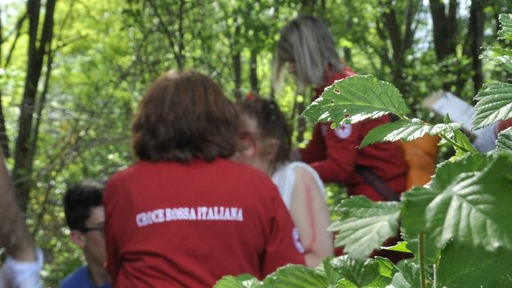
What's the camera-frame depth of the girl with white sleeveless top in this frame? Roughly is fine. Approx. 3.6 m.
